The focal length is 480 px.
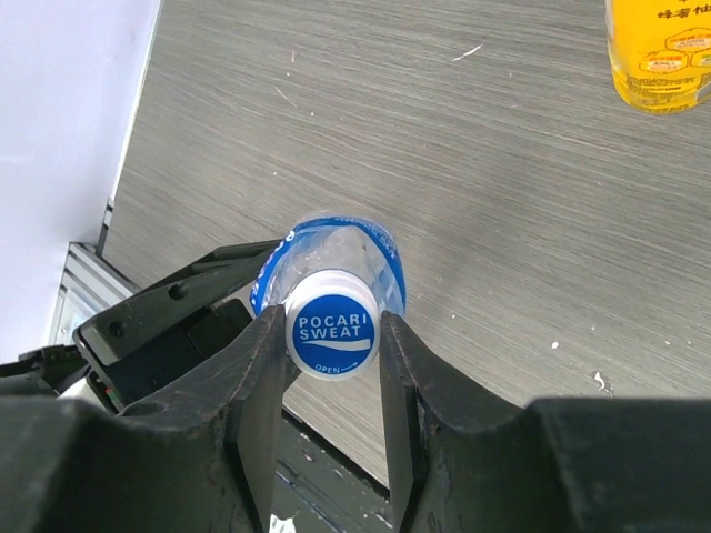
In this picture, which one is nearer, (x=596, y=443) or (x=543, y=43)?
(x=596, y=443)

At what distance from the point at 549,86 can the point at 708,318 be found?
0.193m

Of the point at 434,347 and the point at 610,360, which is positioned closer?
the point at 610,360

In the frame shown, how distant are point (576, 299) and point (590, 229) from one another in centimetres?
5.1

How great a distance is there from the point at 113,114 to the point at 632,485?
76.6cm

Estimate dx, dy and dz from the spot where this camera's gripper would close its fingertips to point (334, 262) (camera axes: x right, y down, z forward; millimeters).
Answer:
(0, -19, 11)

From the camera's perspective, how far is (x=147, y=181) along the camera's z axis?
0.624 meters

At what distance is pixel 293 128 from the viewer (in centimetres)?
49.0

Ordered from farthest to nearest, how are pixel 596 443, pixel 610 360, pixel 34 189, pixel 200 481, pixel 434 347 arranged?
1. pixel 34 189
2. pixel 434 347
3. pixel 610 360
4. pixel 200 481
5. pixel 596 443

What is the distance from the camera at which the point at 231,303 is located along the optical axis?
0.935 feet

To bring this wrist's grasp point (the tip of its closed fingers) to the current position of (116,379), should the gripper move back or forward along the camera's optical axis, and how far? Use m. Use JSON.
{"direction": "forward", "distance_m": 0.064}

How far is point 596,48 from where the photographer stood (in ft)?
1.125

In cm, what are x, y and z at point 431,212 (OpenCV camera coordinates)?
(6.4, -4.6, 41.1)

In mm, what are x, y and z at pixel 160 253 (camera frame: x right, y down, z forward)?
(-252, -17, 612)

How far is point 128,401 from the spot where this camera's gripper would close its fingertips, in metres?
0.125

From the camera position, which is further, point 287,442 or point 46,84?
point 46,84

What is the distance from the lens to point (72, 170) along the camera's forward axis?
0.674 m

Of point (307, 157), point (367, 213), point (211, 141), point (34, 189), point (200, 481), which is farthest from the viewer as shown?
point (34, 189)

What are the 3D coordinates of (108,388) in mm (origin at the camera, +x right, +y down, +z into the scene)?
(-114, 56, 217)

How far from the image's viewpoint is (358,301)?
140mm

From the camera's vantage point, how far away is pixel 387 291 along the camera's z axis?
0.591 feet

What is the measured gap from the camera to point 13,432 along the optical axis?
0.033 metres

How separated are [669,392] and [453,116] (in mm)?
256

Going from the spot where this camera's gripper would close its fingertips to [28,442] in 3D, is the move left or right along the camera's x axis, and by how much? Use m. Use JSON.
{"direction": "left", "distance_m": 0.016}

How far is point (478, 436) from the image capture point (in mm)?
45

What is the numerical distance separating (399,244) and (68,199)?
0.533 metres

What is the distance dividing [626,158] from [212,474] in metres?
0.352
